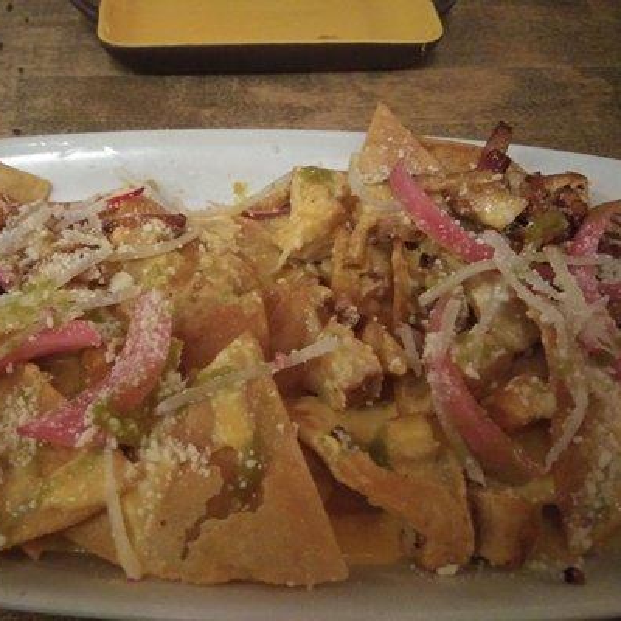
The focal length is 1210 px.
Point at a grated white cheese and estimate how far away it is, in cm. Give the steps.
Pixel: (247, 374)
Endpoints: (156, 409), (339, 342)
Size in pixels = sqrt((339 - 156)^2 + (409 - 342)^2) = 195 px
True size ≈ 6.0 cm
Distance from the camera = focal length * true size / size in pixels = 1210 * 6.0 / 195 = 37.2 cm
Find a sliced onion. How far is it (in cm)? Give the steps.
Pixel: (472, 415)
Endpoints: (429, 320), (516, 482)
Size in pixels = sqrt((516 - 429)^2 + (482 - 320)^2) = 184 px
True size ≈ 5.7 cm
Distance from the camera = focal length * true size / size in pixels = 1210 * 5.7 / 184 = 37.5 cm
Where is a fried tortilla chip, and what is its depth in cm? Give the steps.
Pixel: (228, 492)
Endpoints: (222, 353), (232, 579)
Size in pixels = sqrt((232 - 222)^2 + (579 - 353)^2) = 226 px
True size ≈ 6.8 cm
Distance from the camera = focal length * true size / size in pixels = 1210 * 6.8 / 226 = 36.4 cm
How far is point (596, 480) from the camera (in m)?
0.377
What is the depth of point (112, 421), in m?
0.364
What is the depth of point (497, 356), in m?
0.393
